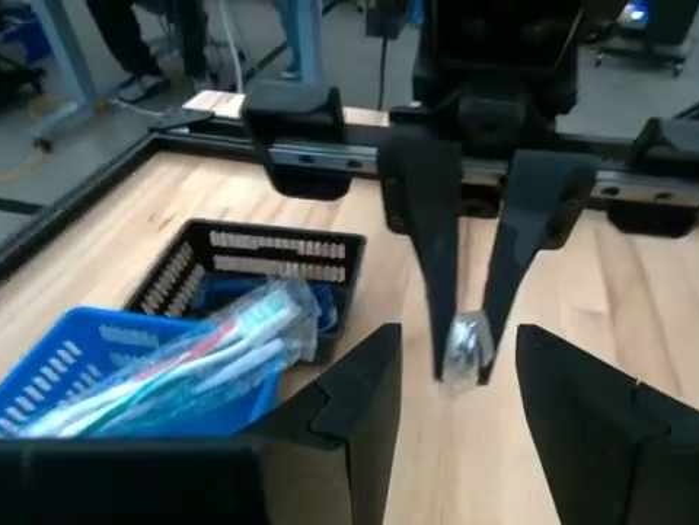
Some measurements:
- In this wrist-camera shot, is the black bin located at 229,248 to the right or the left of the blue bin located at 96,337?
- Right
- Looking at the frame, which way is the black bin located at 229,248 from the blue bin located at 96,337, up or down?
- Up
